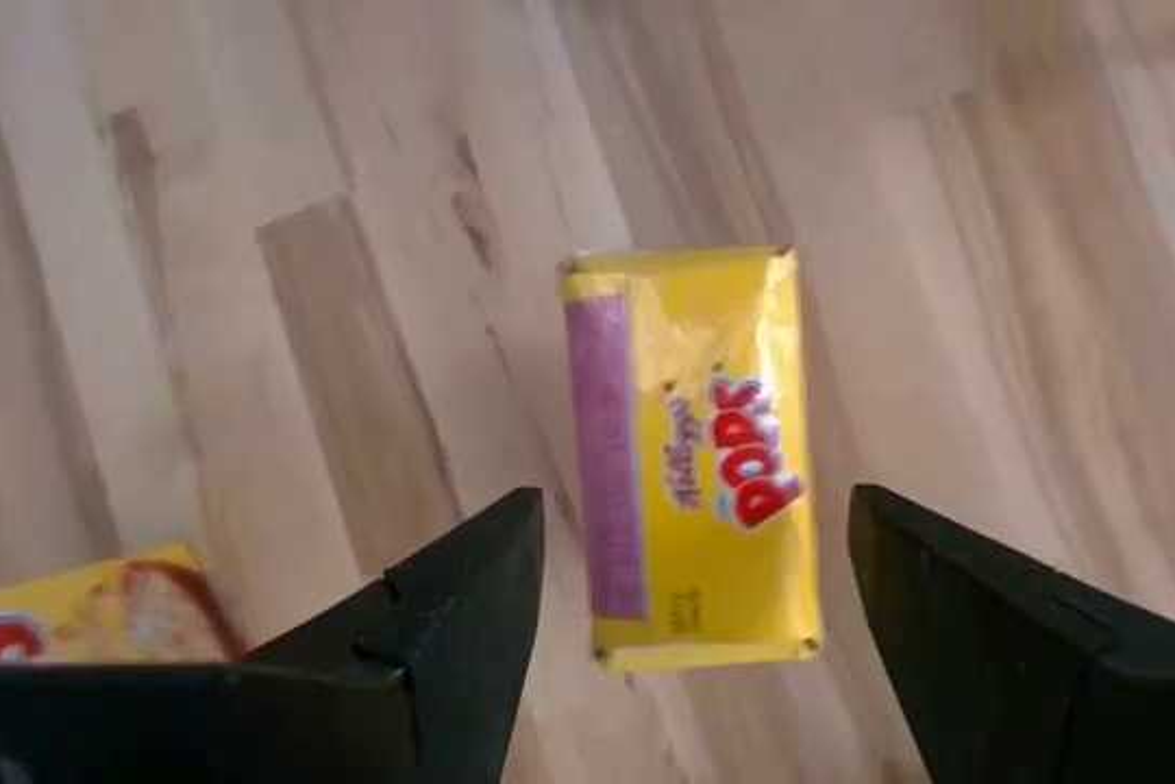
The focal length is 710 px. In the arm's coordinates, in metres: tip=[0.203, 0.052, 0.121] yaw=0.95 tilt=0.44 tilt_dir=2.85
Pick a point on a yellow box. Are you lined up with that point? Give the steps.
Yellow box: at (684, 345)
Going straight down, the gripper lands at: (707, 507)
Offset right in the image ≈ -0.003 m
Offset up in the image ≈ 0.027 m
Image right, in the arm's axes = (cos(yaw), sin(yaw)) = (cos(0.95), sin(0.95)) = (0.582, 0.813)
Image up, in the arm's axes = (-sin(yaw), cos(yaw)) = (-0.813, 0.582)
Move = offset right × image right + offset up × image up = -0.003 × (0.582, 0.813) + 0.027 × (-0.813, 0.582) = (-0.024, 0.013) m
Goal = tip + move = (0.203, 0.052) + (-0.024, 0.013) = (0.179, 0.065) m
Distance to move = √((-0.024)² + 0.013²) = 0.027 m
Lined up (within 0.02 m)? 0.027 ≥ 0.02, so no
